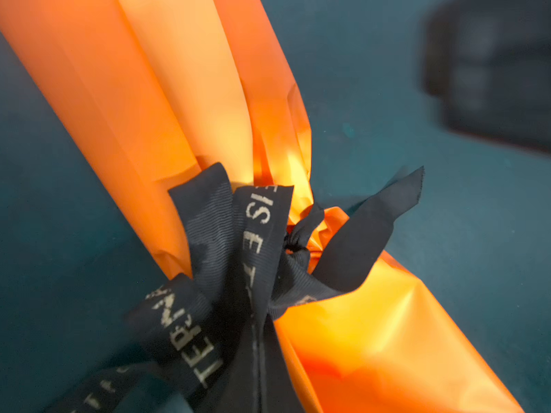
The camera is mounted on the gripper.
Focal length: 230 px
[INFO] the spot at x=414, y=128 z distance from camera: 245 millimetres
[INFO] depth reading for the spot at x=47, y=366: 103 millimetres
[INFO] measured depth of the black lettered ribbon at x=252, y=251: 87 millimetres
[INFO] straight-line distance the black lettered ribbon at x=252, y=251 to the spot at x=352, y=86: 208 millimetres
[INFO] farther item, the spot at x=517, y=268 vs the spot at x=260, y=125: the spot at x=517, y=268
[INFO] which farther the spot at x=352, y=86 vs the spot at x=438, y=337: the spot at x=352, y=86
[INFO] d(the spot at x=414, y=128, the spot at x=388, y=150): 51 millimetres
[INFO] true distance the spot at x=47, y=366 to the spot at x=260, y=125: 149 millimetres
